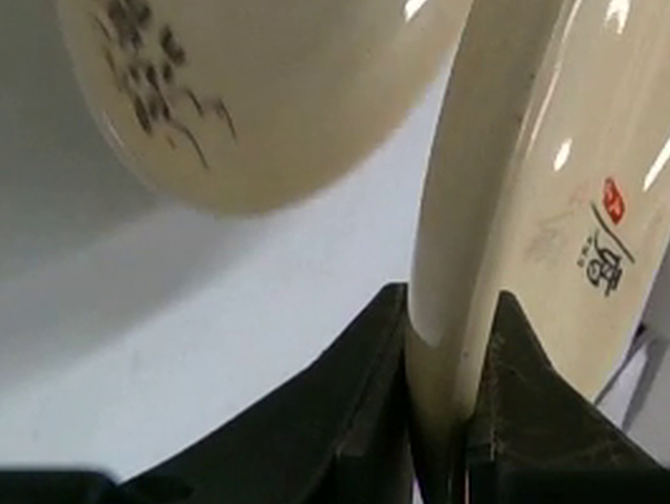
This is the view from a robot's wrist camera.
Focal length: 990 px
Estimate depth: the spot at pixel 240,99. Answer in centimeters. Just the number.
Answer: 22.3
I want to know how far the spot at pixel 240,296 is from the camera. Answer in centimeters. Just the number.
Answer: 26.4
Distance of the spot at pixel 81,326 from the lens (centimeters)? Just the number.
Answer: 21.7
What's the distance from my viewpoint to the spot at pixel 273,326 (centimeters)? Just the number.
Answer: 28.6
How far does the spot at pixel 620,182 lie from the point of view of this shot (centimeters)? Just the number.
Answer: 20.4
